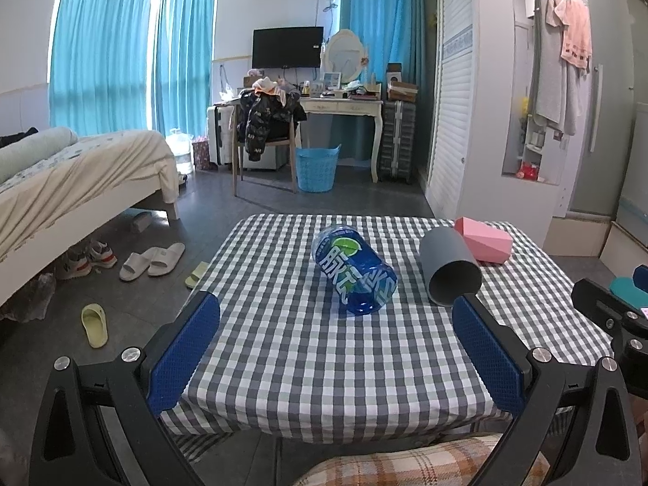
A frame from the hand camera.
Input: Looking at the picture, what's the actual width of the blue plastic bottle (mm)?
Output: 59 millimeters
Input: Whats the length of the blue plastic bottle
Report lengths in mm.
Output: 120 millimeters
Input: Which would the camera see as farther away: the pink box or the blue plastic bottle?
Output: The pink box
